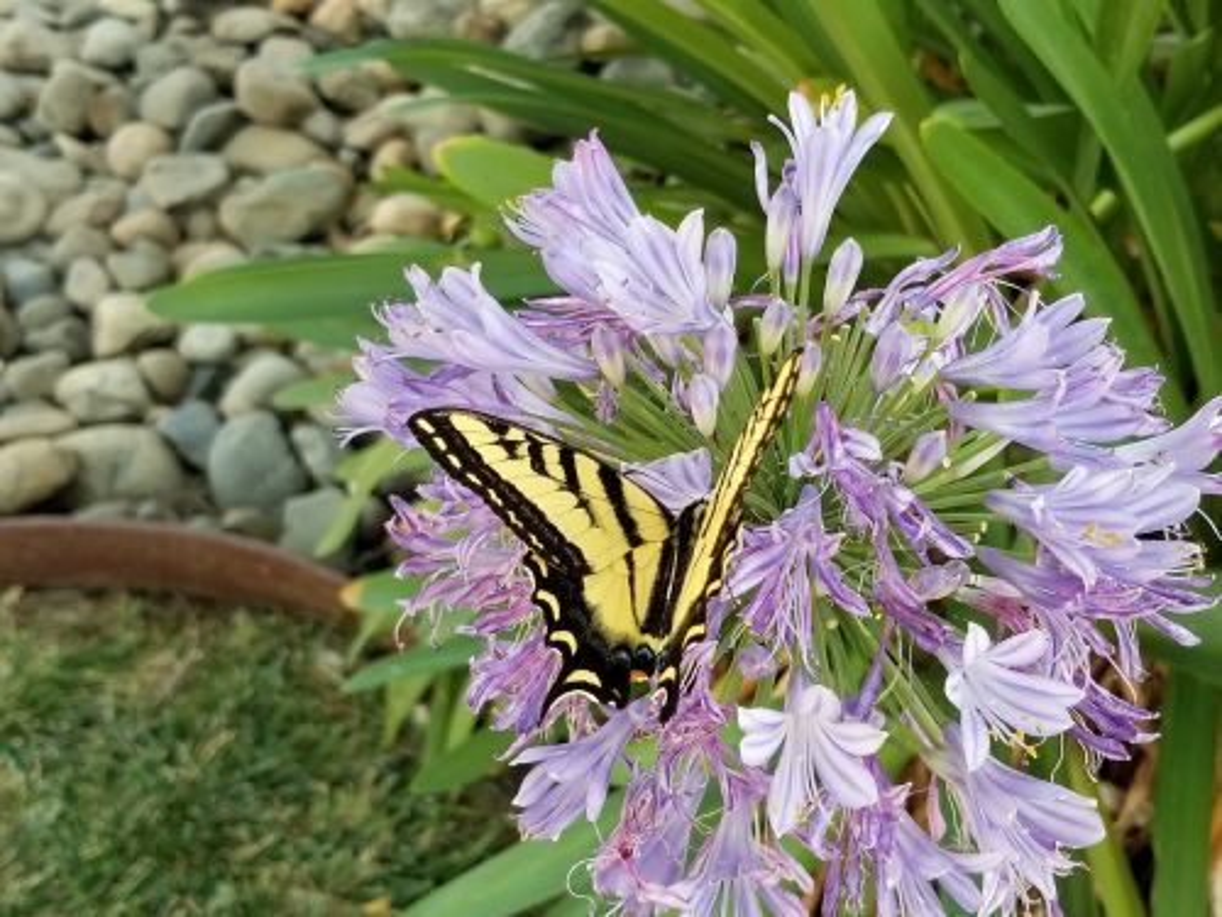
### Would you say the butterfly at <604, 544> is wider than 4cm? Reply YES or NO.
YES.

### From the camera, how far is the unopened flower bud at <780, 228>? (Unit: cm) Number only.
59.5

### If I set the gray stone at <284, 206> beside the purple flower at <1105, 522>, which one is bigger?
gray stone

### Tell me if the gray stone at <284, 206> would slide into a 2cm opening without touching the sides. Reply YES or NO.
NO.

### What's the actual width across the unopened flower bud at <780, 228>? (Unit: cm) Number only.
0.6

